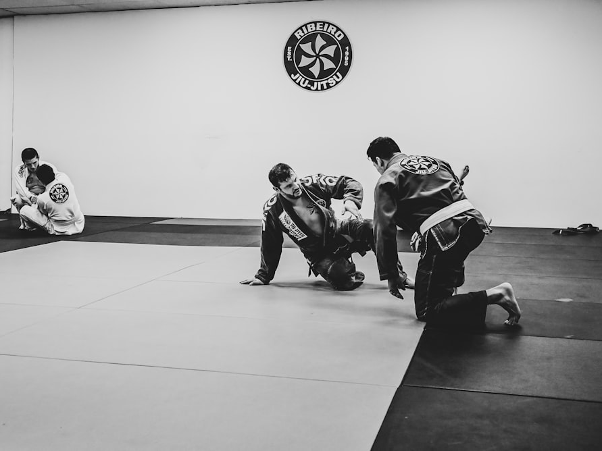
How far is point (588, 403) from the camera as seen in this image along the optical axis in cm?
271

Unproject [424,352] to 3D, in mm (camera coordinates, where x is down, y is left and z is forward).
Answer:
(692, -675, 3480)

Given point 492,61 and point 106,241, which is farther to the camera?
point 492,61

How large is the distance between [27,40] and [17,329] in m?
9.37

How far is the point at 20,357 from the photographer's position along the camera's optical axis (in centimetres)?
336

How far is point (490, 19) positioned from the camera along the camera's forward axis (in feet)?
32.0

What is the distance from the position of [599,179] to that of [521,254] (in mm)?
3384

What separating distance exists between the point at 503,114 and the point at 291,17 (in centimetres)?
373

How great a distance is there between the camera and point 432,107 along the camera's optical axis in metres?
10.0

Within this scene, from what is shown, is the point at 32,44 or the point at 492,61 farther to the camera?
the point at 32,44

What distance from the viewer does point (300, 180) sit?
17.2 ft

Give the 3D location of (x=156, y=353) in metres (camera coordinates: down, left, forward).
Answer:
(0.70, 0.79, 3.46)

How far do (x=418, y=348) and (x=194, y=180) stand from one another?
318 inches

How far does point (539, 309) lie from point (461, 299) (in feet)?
2.85

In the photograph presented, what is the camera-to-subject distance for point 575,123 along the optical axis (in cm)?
963

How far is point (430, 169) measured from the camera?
4127 millimetres

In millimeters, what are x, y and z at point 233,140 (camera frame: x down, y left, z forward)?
(-1454, 1159, 10886)

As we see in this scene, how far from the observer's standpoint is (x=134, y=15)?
1114 cm

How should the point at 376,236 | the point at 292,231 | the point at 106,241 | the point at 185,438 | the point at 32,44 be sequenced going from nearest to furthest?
the point at 185,438 → the point at 376,236 → the point at 292,231 → the point at 106,241 → the point at 32,44

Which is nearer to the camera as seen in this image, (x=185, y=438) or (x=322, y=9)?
(x=185, y=438)

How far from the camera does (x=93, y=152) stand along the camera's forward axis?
37.7ft

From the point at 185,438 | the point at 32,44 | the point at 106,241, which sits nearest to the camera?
the point at 185,438

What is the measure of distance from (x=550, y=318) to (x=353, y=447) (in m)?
2.39
